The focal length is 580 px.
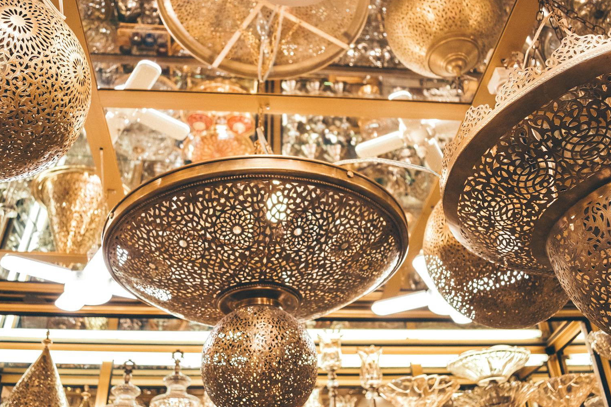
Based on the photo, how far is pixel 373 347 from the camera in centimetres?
272

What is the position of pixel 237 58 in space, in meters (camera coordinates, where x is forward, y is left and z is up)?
(1.45, 0.17, 0.36)

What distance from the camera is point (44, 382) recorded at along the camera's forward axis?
6.56 feet

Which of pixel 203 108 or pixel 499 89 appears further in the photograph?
pixel 203 108

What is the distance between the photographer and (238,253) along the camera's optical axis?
3.17ft

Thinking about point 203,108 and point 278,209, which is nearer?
point 278,209

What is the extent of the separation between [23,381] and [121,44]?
122cm

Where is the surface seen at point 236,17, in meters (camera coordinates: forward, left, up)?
(1.44, 0.17, 0.46)

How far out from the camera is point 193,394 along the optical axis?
9.87ft

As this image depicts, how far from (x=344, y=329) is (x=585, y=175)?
7.86 ft

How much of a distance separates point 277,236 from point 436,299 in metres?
1.24

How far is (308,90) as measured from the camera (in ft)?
7.54

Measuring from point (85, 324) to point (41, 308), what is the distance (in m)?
0.41

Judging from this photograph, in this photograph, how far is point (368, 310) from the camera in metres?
2.72

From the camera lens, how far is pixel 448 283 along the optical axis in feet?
3.92

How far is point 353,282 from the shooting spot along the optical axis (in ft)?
3.58

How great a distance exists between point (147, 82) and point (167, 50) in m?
0.65

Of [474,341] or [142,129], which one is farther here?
[474,341]

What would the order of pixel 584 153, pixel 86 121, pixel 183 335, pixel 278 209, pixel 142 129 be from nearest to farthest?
pixel 584 153 < pixel 278 209 < pixel 86 121 < pixel 142 129 < pixel 183 335

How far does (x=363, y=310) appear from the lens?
2718mm

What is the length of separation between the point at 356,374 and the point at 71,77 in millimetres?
2568

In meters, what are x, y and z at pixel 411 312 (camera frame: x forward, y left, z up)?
(2.80, -0.50, -0.52)

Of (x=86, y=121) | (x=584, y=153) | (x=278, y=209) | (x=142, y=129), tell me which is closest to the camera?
(x=584, y=153)
